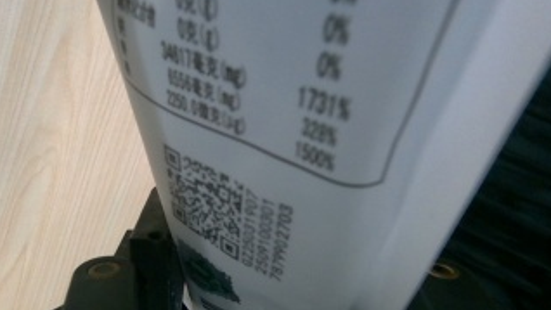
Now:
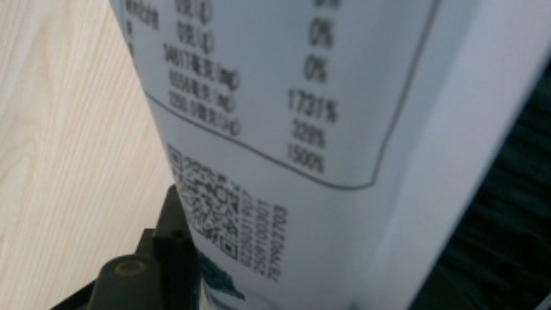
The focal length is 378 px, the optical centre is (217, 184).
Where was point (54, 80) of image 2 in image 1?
[75, 90]
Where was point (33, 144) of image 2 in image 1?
[55, 154]
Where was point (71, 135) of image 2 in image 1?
[92, 144]
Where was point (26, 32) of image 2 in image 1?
[48, 43]
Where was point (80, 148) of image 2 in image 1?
[101, 156]
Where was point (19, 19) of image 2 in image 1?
[42, 31]
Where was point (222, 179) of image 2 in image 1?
moved
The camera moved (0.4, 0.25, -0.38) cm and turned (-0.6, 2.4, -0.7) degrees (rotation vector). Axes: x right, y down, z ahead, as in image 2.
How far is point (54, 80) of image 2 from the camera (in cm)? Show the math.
In image 1: (75, 90)
Lens distortion: small
Without the rotation = (75, 90) rotated by (0.6, -2.4, 0.7) degrees = (57, 82)
Parallax in x = 57 - 54 = 3 px, too small to triangulate
Depth by eye ≈ 24.3 cm
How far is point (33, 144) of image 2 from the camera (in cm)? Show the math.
In image 1: (55, 154)
Lens distortion: small
Without the rotation = (55, 154) rotated by (0.6, -2.4, 0.7) degrees = (36, 147)
Parallax in x = 36 - 33 = 3 px, too small to triangulate
Depth by eye ≈ 25.7 cm
